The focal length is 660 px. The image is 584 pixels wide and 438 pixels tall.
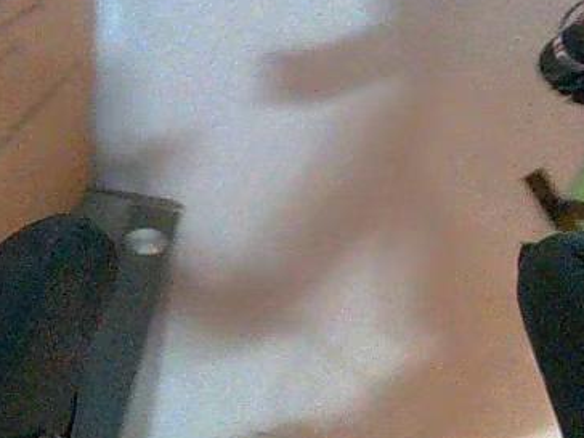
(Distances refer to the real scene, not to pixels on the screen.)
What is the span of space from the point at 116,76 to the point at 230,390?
0.383m

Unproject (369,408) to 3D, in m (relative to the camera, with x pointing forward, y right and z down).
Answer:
(0.730, 0.086, 0.211)

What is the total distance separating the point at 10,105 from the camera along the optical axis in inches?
12.70

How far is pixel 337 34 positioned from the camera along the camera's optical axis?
46.0cm

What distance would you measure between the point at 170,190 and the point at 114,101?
9.0 cm

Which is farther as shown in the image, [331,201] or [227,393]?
[227,393]

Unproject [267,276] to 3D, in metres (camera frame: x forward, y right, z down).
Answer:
(0.602, -0.024, 0.054)

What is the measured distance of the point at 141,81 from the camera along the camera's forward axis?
1.582 feet

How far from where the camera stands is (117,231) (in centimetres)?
47.5

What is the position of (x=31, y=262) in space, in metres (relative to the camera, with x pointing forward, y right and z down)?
(0.076, -0.031, 0.005)

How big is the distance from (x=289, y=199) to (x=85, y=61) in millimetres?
202

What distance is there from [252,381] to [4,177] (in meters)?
0.430

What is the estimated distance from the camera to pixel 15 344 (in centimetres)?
6.5

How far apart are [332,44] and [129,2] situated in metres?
0.147

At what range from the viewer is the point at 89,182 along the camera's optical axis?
1.681 feet

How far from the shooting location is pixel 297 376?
69.3 cm

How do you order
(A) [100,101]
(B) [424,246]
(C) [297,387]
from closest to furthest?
(A) [100,101] → (B) [424,246] → (C) [297,387]

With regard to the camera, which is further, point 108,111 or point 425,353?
point 425,353

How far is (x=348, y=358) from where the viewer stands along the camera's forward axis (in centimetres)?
67.3

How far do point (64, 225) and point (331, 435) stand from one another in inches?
28.82

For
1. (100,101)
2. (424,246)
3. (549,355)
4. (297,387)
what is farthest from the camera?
(297,387)

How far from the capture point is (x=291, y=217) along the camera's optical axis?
56.0 centimetres
